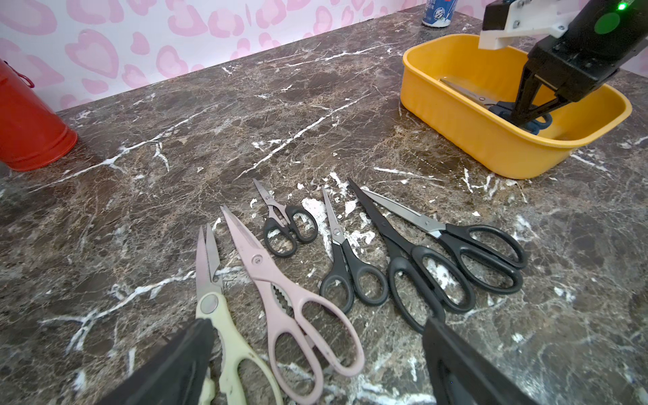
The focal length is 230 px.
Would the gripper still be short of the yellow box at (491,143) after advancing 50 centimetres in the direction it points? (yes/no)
no

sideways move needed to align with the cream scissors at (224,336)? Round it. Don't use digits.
eight centimetres to the left

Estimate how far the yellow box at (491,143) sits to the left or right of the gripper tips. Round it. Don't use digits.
twenty-one centimetres to the right

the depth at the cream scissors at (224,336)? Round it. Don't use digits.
nineteen centimetres

